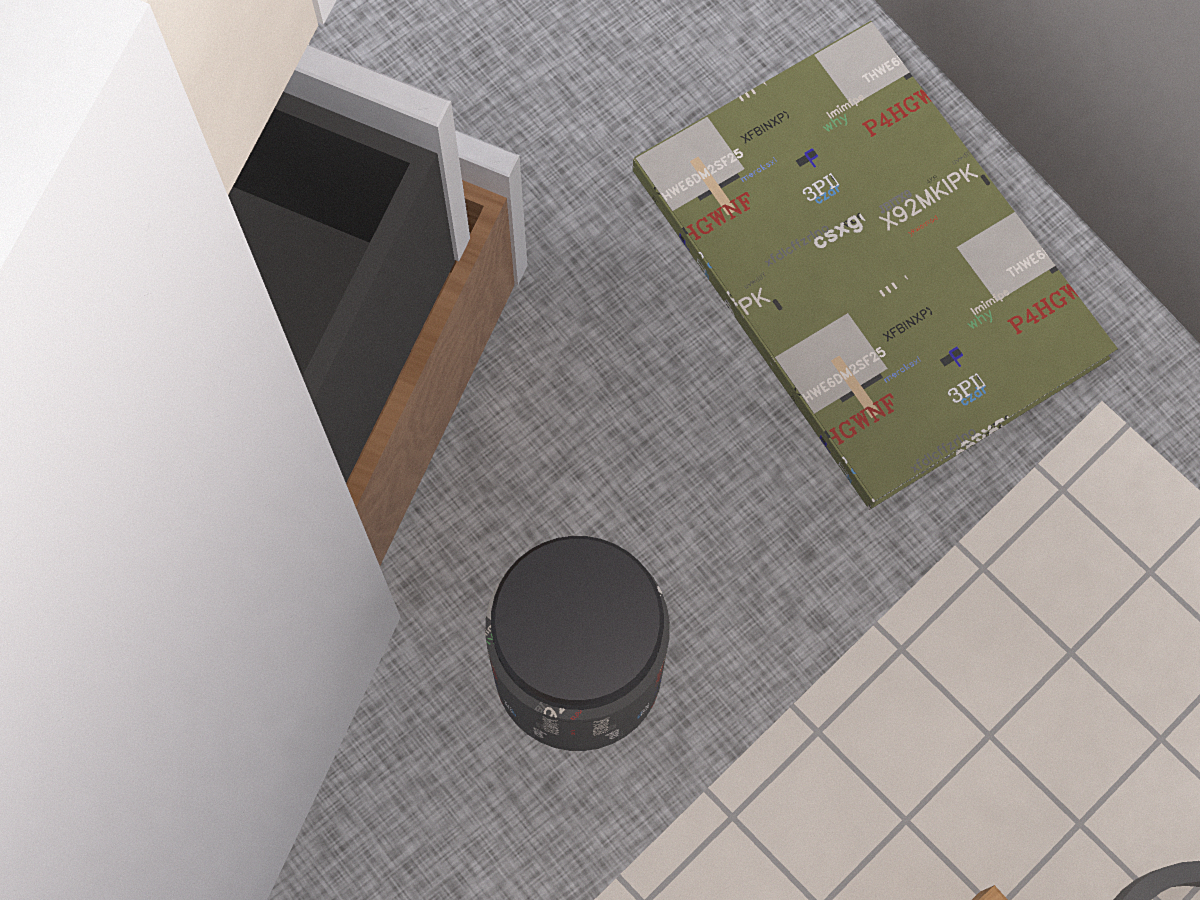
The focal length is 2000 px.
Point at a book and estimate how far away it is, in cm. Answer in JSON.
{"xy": [872, 263], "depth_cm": 103.8}
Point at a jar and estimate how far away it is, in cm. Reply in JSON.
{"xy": [577, 642], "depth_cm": 87.5}
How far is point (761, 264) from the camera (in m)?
1.037
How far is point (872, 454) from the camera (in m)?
1.007
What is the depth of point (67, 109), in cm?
41.4
